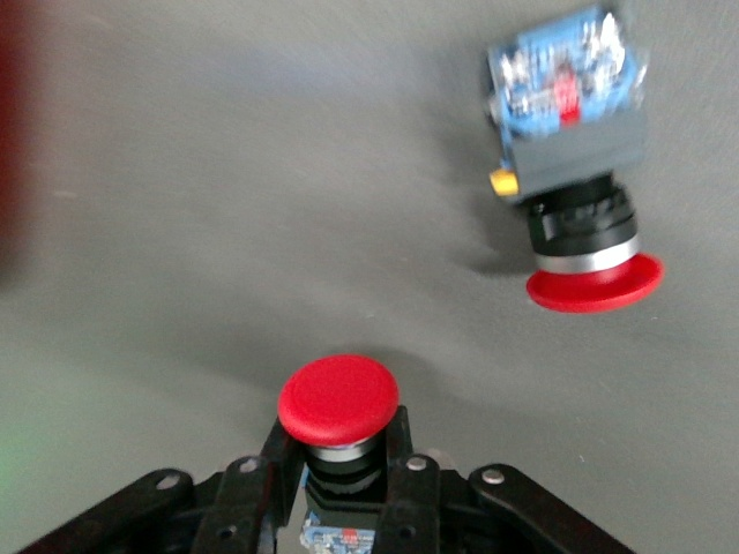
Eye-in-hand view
Q: Can you measure the yellow button at <504, 181> to the red-capped button at <340, 398> in inches? No need to be exact.
A: 3 inches.
Q: Planning a pinch grasp: is the red-capped button at <340, 398> narrower than the 0.6 inches finger gap?
A: No.
Q: At what distance from the camera does the yellow button at <504, 181> appear in inches? No need to be exact.
A: 5 inches.
